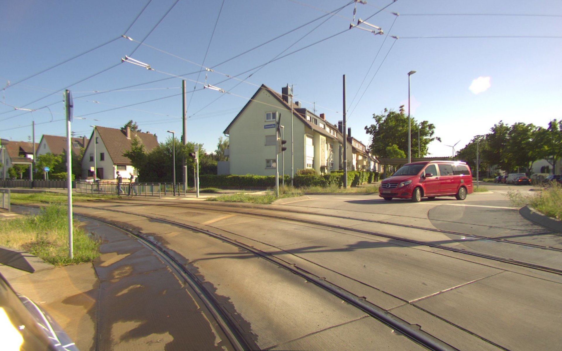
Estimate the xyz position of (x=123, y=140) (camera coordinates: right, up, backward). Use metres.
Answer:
(-28.05, 6.08, -53.63)

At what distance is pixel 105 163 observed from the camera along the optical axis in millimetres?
49507

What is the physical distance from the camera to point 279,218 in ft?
30.6

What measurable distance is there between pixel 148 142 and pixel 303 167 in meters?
38.7

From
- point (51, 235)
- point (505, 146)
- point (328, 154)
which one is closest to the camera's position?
point (51, 235)

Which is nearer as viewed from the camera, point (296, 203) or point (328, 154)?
point (296, 203)

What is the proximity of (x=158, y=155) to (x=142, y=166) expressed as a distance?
335 cm

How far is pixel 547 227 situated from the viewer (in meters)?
6.84

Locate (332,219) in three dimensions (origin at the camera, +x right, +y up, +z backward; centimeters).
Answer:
(172, -133, -890)

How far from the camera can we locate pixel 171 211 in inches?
465

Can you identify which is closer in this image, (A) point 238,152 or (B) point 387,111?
(A) point 238,152

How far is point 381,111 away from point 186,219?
149ft

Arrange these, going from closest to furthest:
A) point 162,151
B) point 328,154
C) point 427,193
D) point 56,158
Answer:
point 427,193 < point 162,151 < point 328,154 < point 56,158

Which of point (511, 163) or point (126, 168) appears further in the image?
point (511, 163)

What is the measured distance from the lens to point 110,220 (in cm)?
960

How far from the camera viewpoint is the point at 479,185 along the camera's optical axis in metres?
15.0

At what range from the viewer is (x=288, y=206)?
13.0 m

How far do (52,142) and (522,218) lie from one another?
73.7 meters

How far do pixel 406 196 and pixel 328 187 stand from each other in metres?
14.1

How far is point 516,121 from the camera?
6702 centimetres

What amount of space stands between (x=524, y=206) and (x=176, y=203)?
15.0m

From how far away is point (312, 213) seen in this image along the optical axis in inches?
404

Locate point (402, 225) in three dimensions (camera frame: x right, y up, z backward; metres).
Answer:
(3.46, -1.36, -8.02)
